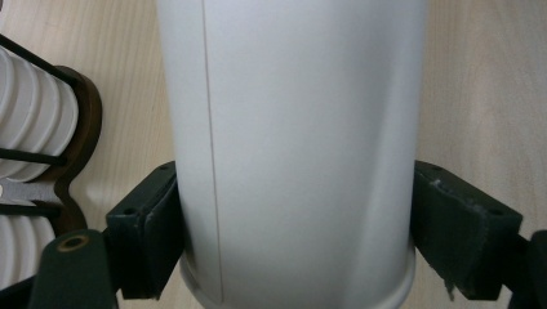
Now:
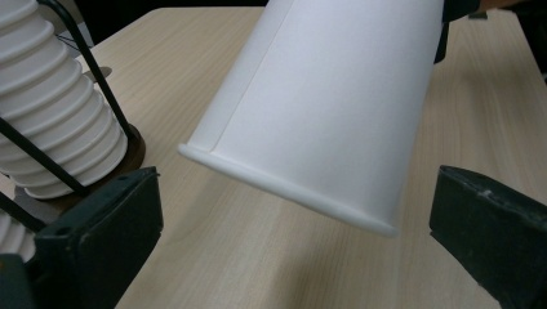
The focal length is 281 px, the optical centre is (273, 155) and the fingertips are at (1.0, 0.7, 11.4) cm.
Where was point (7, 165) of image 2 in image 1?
out of view
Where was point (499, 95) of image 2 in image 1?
out of view
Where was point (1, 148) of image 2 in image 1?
out of view
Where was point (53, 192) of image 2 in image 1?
[32, 172]
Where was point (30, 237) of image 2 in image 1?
[42, 222]
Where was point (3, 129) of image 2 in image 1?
out of view
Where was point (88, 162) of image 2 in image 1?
[44, 133]
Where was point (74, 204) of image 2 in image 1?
[59, 175]
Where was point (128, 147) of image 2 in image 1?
[76, 96]
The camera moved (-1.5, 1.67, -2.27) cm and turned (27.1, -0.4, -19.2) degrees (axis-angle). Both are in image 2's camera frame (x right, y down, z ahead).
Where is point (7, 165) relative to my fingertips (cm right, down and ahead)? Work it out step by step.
In image 1: out of view, so can't triangulate
Depth by eye ≈ 18.5 cm
Right of the camera ≈ -17.7 cm
Down from the camera ≈ 0.7 cm
Offset = (right, down, depth) − fingertips = (-17.7, 0.7, 18.5) − (1.0, 0.7, 11.4) = (-18.7, 0.0, 7.1) cm
Between the fingers? no
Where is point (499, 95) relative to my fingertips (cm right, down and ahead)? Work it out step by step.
In image 1: out of view, so can't triangulate
Depth by eye ≈ 25.6 cm
Right of the camera ≈ 20.9 cm
Down from the camera ≈ -5.5 cm
Offset = (right, down, depth) − fingertips = (20.9, -5.5, 25.6) − (1.0, 0.7, 11.4) = (19.9, -6.2, 14.2) cm
Between the fingers? no
